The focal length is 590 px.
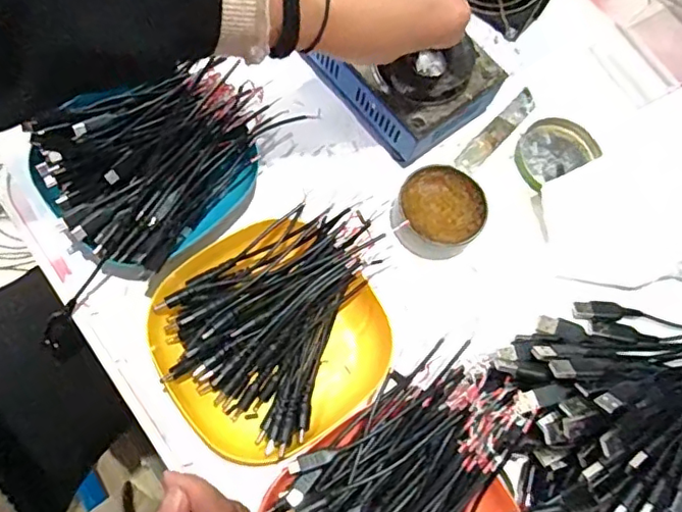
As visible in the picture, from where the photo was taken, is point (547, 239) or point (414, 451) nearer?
point (414, 451)

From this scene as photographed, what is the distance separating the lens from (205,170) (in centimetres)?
40.6

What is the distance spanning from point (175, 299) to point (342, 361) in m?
0.117

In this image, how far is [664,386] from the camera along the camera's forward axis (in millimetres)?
379

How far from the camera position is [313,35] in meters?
0.327

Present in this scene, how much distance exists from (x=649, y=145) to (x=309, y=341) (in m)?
0.330

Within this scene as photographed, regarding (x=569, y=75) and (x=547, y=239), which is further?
(x=569, y=75)

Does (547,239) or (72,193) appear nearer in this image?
(72,193)

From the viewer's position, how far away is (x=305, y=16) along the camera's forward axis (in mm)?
320

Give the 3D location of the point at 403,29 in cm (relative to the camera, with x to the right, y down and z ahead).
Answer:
(3.5, -12.8, 33.6)

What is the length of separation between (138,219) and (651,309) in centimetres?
36.5

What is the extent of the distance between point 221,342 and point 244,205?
0.342 feet

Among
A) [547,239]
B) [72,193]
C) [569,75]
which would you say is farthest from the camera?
[569,75]

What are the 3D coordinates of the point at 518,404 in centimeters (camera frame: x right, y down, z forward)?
(10.9, 9.2, 37.1)

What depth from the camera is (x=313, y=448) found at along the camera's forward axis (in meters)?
0.352

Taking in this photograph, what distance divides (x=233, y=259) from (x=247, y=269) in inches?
0.47

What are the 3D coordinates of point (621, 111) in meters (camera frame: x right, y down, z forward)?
(0.234, -0.121, 0.508)

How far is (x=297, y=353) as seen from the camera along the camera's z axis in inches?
15.01

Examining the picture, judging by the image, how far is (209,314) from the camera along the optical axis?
1.233ft

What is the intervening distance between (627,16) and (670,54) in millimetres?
50

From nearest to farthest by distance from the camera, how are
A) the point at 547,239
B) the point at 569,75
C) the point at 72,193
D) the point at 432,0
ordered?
the point at 432,0
the point at 72,193
the point at 547,239
the point at 569,75

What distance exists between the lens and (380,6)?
1.074ft

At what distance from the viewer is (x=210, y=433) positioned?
0.368 metres
